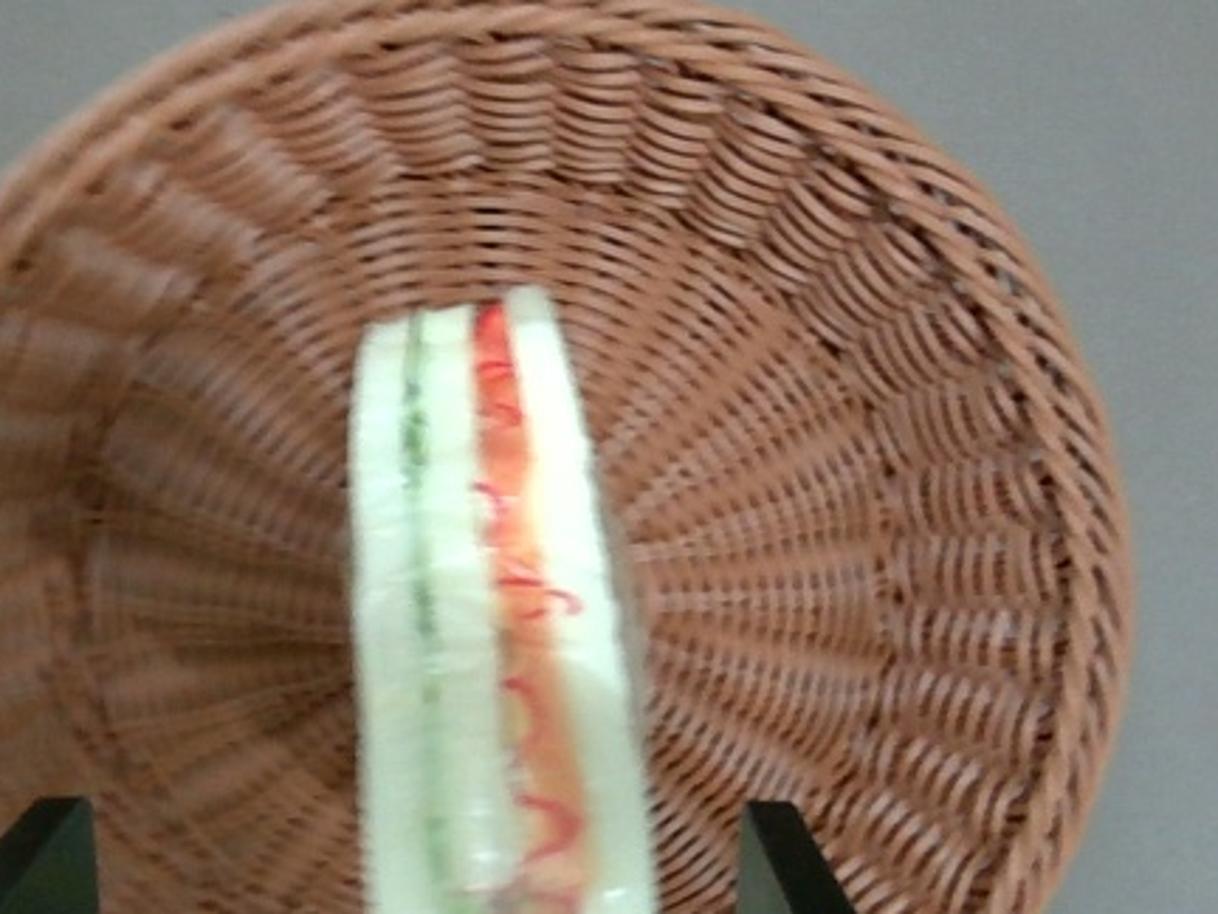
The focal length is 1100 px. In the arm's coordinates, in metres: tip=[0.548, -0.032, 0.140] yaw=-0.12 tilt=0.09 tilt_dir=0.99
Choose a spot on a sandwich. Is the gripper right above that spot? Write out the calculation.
Sandwich: at (494, 622)
Spot straight below the gripper: (429, 762)
Error right in the image ~ 0.012 m
Error up in the image ~ 0.021 m
Image right, in the arm's axes = (cos(yaw), sin(yaw)) = (cos(-0.12), sin(-0.12)) = (0.993, -0.120)
Image up, in the arm's axes = (-sin(yaw), cos(yaw)) = (0.120, 0.993)
Move = error right * image right + error up * image up = 0.012 * (0.993, -0.120) + 0.021 * (0.120, 0.993) = (0.014, 0.019) m
New position = tip + move = (0.548, -0.032) + (0.014, 0.019) = (0.562, -0.013) m
Distance to move = sqrt(0.014**2 + 0.019**2) = 0.024 m
Lined up (within 0.02 m)? 0.024 >= 0.02, so no
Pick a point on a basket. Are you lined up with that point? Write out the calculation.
Basket: at (866, 337)
Spot straight below the gripper: (429, 762)
Error right in the image ~ 0.109 m
Error up in the image ~ 0.074 m
Image right, in the arm's axes = (cos(yaw), sin(yaw)) = (cos(-0.12), sin(-0.12)) = (0.993, -0.120)
Image up, in the arm's axes = (-sin(yaw), cos(yaw)) = (0.120, 0.993)
Move = error right * image right + error up * image up = 0.109 * (0.993, -0.120) + 0.074 * (0.120, 0.993) = (0.117, 0.060) m
New position = tip + move = (0.548, -0.032) + (0.117, 0.060) = (0.665, 0.028) m
Distance to move = sqrt(0.117**2 + 0.060**2) = 0.131 m
Lined up (within 0.02 m)? 0.131 >= 0.02, so no
